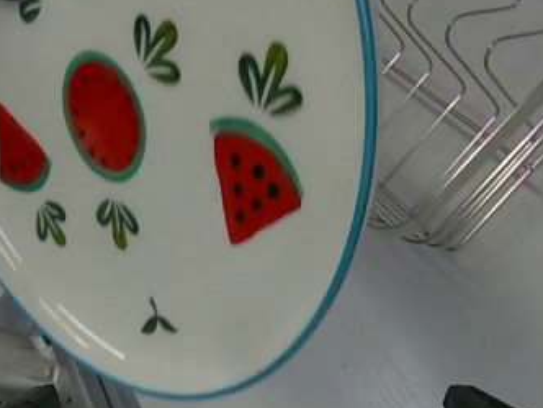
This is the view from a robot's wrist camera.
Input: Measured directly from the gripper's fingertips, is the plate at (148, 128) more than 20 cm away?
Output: No
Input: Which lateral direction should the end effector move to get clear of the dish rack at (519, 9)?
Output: Left
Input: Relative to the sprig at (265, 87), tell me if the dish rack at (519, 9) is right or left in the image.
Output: Right
